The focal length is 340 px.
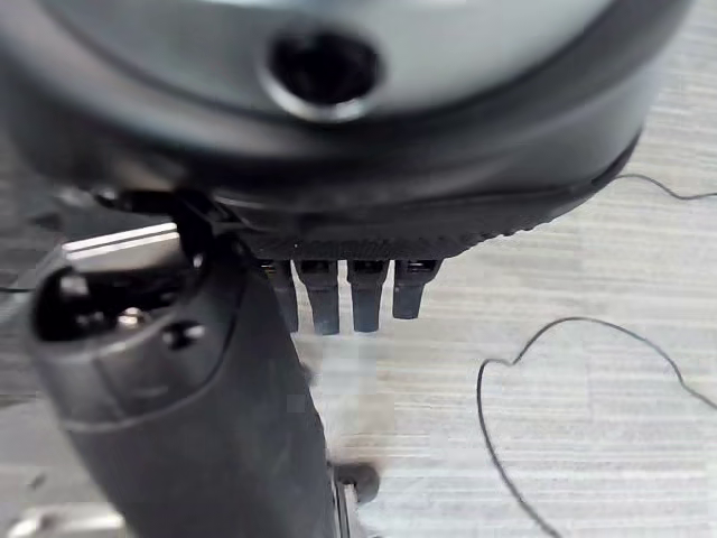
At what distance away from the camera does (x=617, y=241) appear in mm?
742

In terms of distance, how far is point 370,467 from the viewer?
58.5 centimetres

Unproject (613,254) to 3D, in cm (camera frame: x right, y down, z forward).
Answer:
(55.5, -5.5, 73.3)

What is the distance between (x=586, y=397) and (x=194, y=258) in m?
0.785

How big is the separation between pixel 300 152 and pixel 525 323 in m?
0.729

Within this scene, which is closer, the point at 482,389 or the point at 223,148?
the point at 223,148

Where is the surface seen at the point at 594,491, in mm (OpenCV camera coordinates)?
(418, 373, 595)

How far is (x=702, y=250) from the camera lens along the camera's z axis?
2.461 ft

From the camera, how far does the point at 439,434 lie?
61.3 centimetres

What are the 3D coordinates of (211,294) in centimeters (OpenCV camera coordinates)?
(-2.0, 0.2, 4.6)

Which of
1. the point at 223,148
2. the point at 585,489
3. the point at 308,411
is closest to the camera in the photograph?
the point at 223,148

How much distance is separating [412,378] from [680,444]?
1.712ft

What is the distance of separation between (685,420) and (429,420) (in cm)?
50.2

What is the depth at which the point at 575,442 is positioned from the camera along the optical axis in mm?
620

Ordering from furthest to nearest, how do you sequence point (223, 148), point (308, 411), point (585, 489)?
point (585, 489) > point (308, 411) > point (223, 148)

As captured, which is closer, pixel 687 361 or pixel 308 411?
pixel 308 411

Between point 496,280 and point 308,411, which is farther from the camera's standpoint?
point 496,280

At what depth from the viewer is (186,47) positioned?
35mm

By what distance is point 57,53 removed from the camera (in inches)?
1.33

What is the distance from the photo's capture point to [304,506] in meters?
0.068

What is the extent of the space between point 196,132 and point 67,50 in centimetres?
1.3

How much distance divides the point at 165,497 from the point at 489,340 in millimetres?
683

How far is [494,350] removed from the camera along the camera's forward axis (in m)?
0.659
